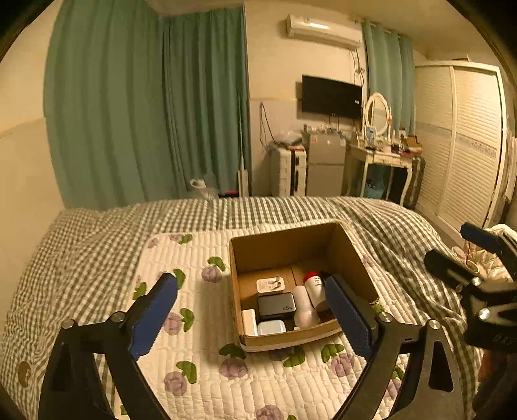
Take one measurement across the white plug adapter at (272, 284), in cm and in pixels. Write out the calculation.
True size ≈ 4.9 cm
Opposite edges: (256, 286), (284, 283)
Size in the image = √((284 − 256)² + (286 − 283)²) = 28 px
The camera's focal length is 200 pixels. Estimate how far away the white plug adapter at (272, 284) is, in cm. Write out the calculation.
Depth = focal length × true size / size in the image = 200 × 4.9 / 28 = 35.0 cm
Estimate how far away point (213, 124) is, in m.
1.94
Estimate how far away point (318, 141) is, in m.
1.66
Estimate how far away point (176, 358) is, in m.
0.25
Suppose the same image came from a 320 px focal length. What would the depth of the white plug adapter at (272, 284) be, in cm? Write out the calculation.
Depth = focal length × true size / size in the image = 320 × 4.9 / 28 = 56.0 cm
